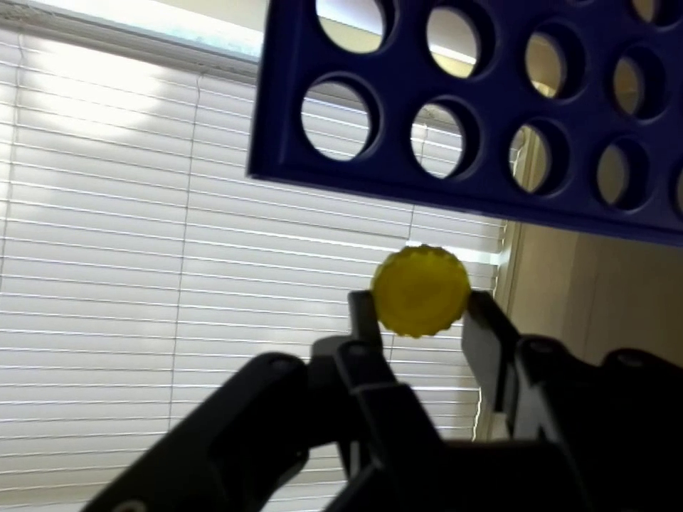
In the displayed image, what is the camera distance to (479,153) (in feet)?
0.580

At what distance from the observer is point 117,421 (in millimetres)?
655

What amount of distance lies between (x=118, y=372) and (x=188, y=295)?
12.8 cm

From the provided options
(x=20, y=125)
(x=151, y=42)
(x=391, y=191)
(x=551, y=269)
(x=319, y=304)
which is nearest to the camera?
(x=391, y=191)

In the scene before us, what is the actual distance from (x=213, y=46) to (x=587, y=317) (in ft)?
2.446

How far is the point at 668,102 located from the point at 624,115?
1.9 centimetres

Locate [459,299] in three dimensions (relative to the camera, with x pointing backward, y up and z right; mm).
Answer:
(-163, -13, 37)

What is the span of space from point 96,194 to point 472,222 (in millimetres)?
546

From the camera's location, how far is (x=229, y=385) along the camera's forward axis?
0.111 m

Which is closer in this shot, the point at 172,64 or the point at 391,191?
the point at 391,191

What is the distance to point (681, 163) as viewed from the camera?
0.658 feet

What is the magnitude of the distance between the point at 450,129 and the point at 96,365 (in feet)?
1.931

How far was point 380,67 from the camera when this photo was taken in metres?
0.163

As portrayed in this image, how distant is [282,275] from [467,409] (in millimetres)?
394

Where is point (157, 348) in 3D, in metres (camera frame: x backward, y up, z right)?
(-0.667, -0.119, -0.238)

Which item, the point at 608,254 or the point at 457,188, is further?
the point at 608,254

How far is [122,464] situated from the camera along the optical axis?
2.172 ft

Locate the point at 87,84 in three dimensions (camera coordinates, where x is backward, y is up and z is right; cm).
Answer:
(-61.0, 20.2, -30.0)

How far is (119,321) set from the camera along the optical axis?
2.121 feet

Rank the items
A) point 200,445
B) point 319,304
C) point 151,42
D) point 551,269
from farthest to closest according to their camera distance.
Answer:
point 551,269, point 319,304, point 151,42, point 200,445

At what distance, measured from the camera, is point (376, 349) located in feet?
0.420

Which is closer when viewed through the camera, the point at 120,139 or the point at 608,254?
the point at 120,139

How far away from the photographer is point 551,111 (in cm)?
18.2
